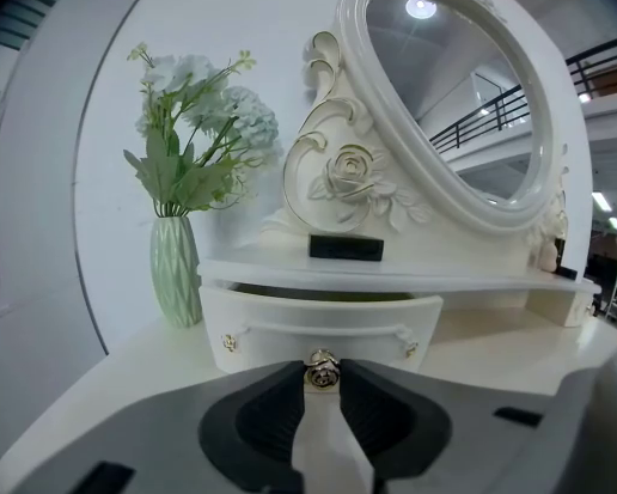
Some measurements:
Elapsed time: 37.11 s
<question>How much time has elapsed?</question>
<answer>The elapsed time is 37.11 s.</answer>
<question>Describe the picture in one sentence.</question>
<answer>A dark gripper reaches toward a gold knob on an ornate white dressing table with an oval mirror, a partly open drawer and a green vase of pale flowers.</answer>
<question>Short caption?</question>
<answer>Gripper at a white vanity drawer</answer>
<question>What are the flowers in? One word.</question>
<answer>Vase</answer>
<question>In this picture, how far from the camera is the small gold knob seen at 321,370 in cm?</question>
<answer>~9.1 cm.</answer>
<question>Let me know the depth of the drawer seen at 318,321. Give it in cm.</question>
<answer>~10.2 cm.</answer>
